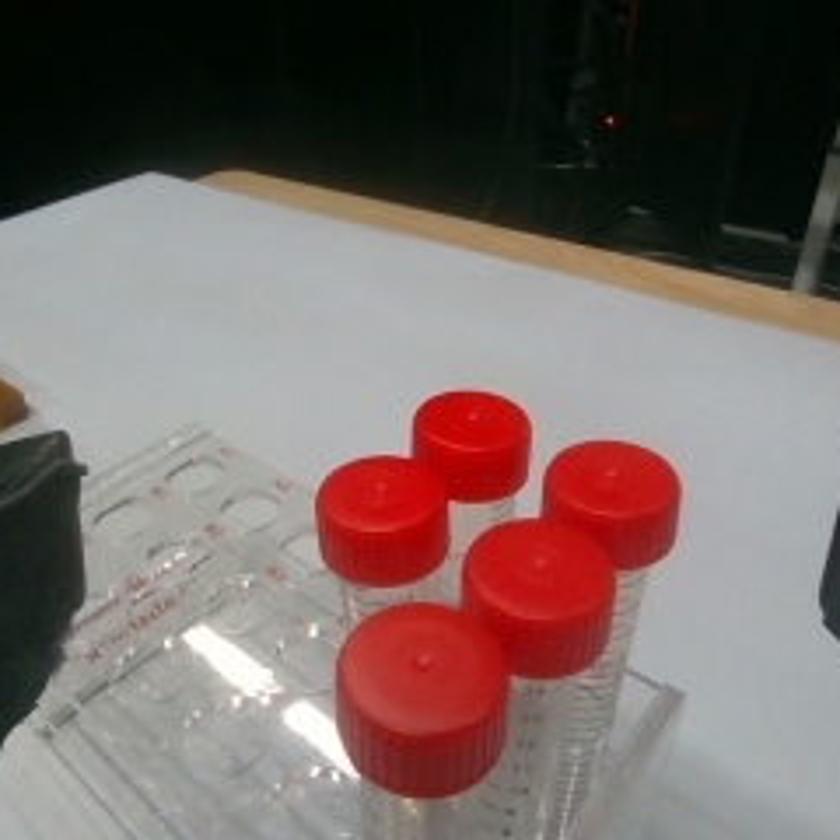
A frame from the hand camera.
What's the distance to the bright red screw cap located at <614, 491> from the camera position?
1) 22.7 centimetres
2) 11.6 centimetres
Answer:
2
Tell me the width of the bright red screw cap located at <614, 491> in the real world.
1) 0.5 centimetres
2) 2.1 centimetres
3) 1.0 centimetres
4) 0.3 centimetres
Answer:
2
